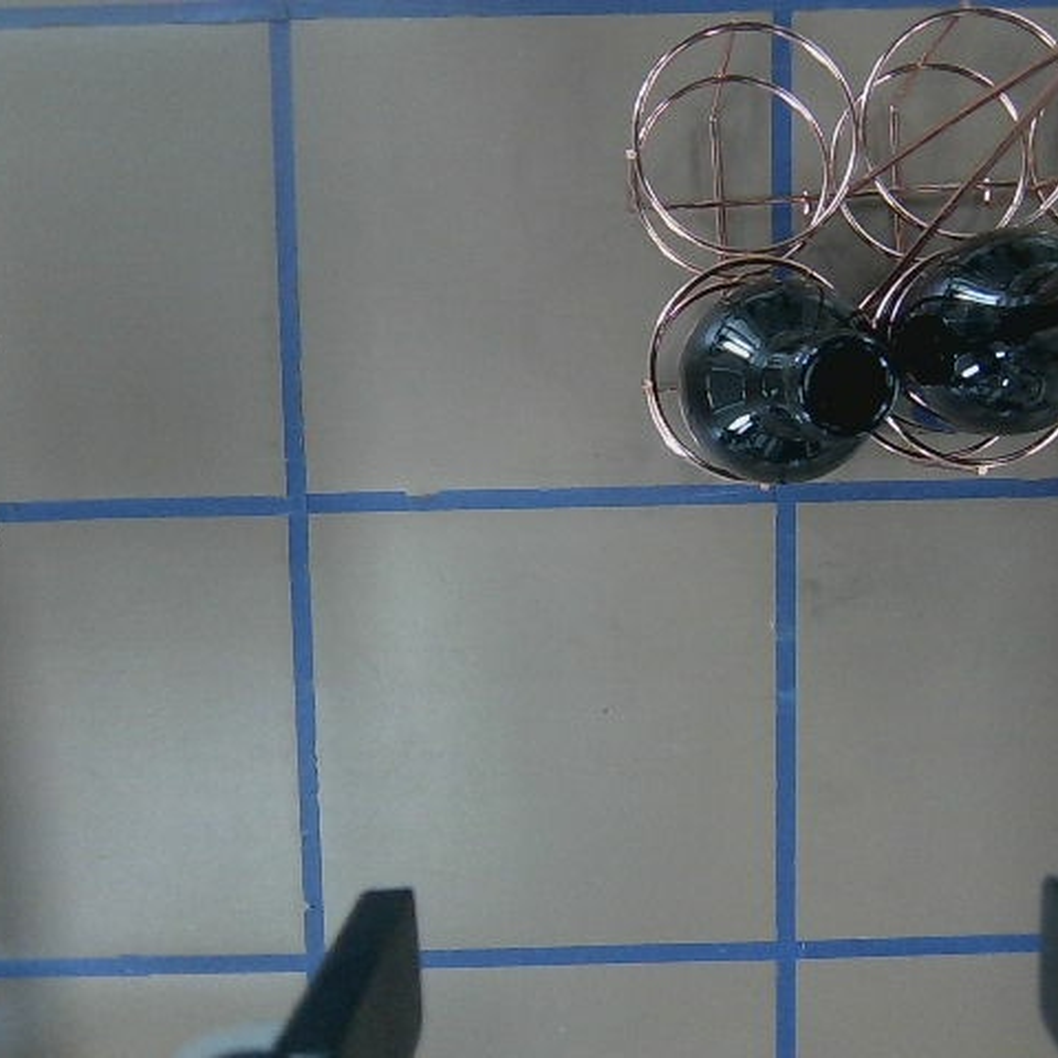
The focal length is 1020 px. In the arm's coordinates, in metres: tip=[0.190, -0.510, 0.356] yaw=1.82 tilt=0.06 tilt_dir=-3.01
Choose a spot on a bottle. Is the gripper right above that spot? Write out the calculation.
Bottle: pixel (814, 362)
Where the gripper would land: (667, 623)
Gap right in the picture ~ 0.032 m
Gap up in the picture ~ 0.097 m
Picture right, in the arm's axes = (cos(yaw), sin(yaw)) = (cos(1.82), sin(1.82)) = (-0.247, 0.969)
Picture up, in the arm's axes = (-sin(yaw), cos(yaw)) = (-0.969, -0.247)
Move = gap right * picture right + gap up * picture up = 0.032 * (-0.247, 0.969) + 0.097 * (-0.969, -0.247) = (-0.102, 0.007) m
New position = tip + move = (0.190, -0.510) + (-0.102, 0.007) = (0.088, -0.503) m
Distance to move = sqrt((-0.102)**2 + 0.007**2) = 0.102 m
Lined up (within 0.02 m)? 0.102 >= 0.02, so no
